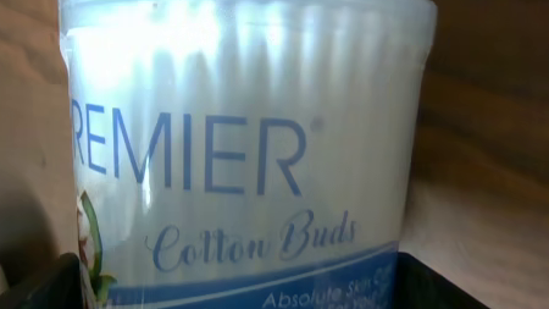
[request] Checking: how far is pixel (210,270) from pixel (523,114)? Measure in m. Just the number.
[reply] 0.097
[request] So how far away from us is pixel (298,279) in this picture? Measure in m. Just the number.
[reply] 0.067
[request] Length of the straight line joining pixel (247,269) and pixel (175,209)? Measure in m. Just the number.
[reply] 0.015
[request] How much distance separates the camera from pixel (210,270)? Measure in m. Just the number.
[reply] 0.063
